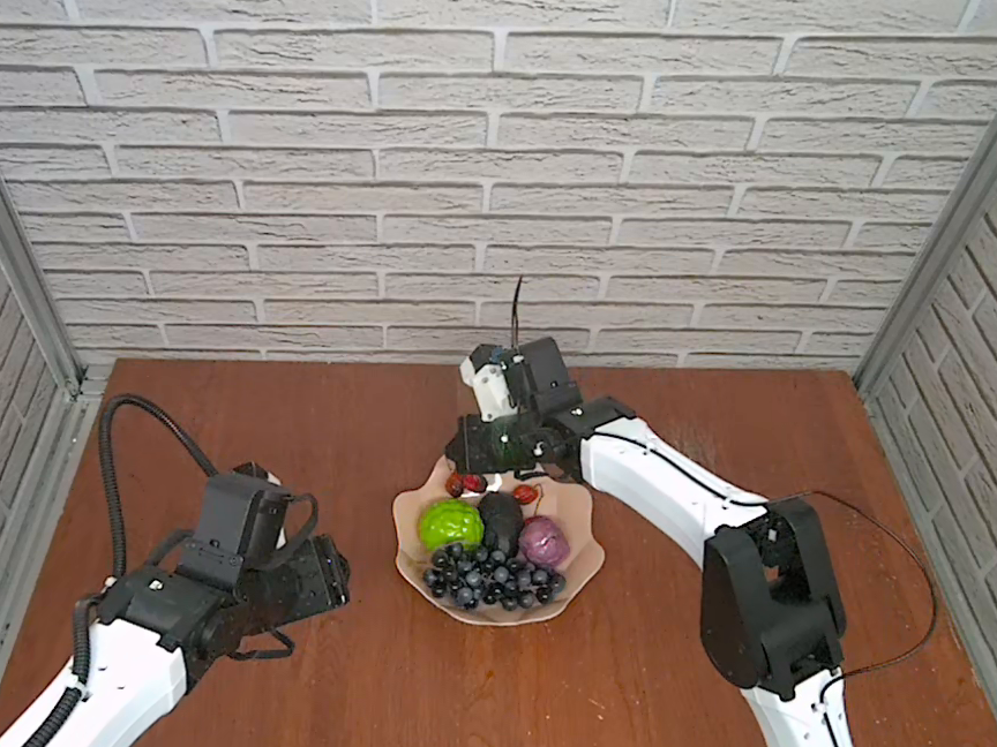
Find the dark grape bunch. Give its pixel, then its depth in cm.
(472, 578), 91.9 cm
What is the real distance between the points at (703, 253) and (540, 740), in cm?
67.6
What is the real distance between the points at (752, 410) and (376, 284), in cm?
58.8
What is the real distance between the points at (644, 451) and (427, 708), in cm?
38.7
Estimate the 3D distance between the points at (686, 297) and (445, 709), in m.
0.672
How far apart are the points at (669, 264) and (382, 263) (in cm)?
39.4
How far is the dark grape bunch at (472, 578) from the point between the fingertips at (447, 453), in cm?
17.9
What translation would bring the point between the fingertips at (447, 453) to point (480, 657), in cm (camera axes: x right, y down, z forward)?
3.7, 23.4, -7.6
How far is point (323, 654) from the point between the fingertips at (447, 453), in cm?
28.1
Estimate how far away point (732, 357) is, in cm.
127.5
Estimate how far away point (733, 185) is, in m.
1.055
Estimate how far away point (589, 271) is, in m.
1.156
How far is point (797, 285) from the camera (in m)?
1.173
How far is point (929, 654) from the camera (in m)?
0.969
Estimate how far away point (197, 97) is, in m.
0.956
